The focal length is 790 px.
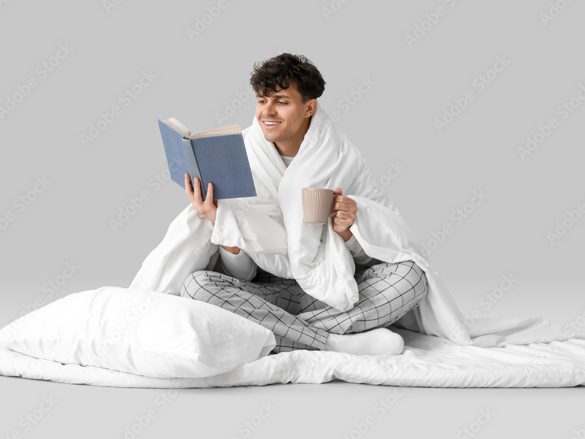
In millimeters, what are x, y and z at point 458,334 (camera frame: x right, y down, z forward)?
(791, 546, 3755)

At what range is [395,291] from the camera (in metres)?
3.64

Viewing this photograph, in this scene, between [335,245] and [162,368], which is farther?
[335,245]

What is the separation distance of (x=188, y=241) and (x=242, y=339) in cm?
74

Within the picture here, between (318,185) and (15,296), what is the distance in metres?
2.48

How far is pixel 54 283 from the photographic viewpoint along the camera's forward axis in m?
5.70

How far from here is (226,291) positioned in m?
3.57

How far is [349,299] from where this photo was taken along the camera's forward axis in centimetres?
357

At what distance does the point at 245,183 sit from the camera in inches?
134

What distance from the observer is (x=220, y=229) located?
357 centimetres

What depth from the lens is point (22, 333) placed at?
3309 mm

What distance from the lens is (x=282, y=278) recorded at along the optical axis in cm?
398

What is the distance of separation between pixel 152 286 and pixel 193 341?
81cm

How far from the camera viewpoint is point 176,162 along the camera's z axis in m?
3.54

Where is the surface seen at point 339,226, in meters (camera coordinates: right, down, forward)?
(0.22, 0.03, 3.66)

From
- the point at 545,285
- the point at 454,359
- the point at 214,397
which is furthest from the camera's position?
the point at 545,285

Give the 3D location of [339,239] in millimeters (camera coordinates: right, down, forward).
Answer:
(222, 93, 3694)

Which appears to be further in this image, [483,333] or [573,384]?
[483,333]

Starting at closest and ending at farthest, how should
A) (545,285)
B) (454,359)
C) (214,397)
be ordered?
(214,397)
(454,359)
(545,285)

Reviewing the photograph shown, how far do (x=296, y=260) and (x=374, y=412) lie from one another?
0.99 meters

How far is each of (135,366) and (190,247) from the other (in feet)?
2.58

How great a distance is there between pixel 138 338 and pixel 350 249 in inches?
47.2

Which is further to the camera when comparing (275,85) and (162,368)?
(275,85)
